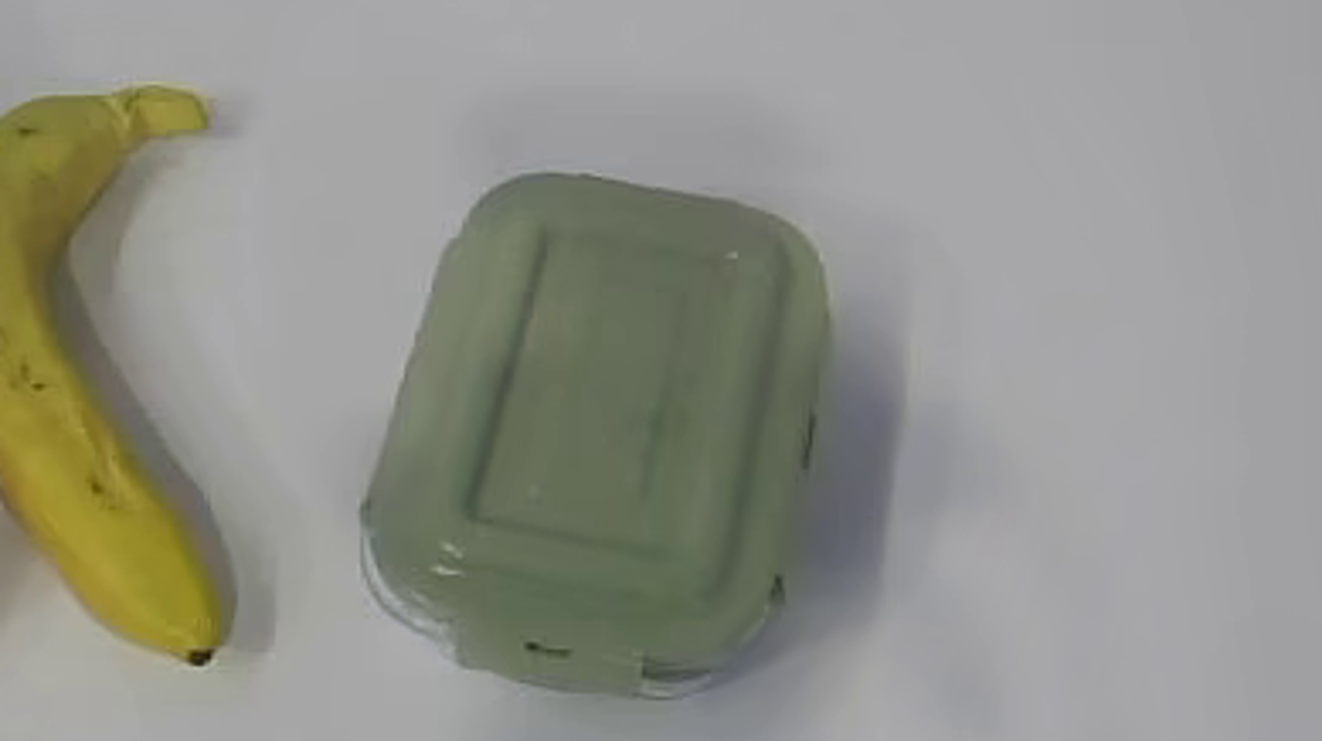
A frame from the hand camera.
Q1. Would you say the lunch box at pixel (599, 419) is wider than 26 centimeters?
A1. Nope.

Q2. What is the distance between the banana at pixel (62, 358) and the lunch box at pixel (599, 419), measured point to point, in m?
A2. The distance is about 0.148 meters.

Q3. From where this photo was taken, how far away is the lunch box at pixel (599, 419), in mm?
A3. I'd say 416 millimeters.

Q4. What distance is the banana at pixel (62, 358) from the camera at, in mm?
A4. I'd estimate 444 millimeters.

